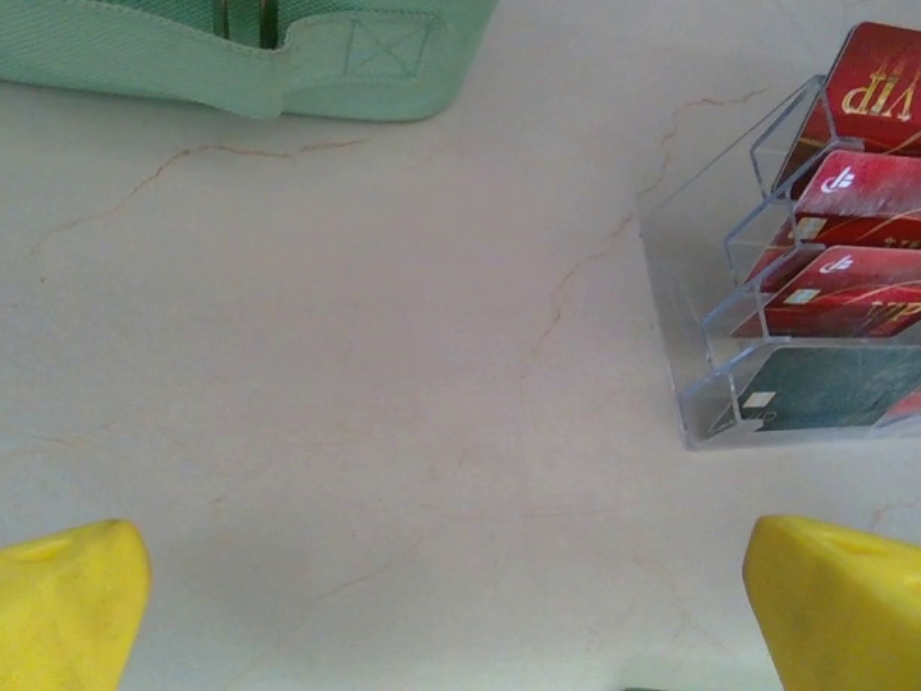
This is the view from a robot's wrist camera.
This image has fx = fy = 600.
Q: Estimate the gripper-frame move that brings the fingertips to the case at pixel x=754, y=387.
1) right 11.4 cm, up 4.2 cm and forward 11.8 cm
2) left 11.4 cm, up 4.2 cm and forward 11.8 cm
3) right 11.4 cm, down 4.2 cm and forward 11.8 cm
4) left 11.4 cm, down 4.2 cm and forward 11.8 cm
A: 3)
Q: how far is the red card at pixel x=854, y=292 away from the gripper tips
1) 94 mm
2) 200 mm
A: 2)
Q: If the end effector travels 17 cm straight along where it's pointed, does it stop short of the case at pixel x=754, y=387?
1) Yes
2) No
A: 2)
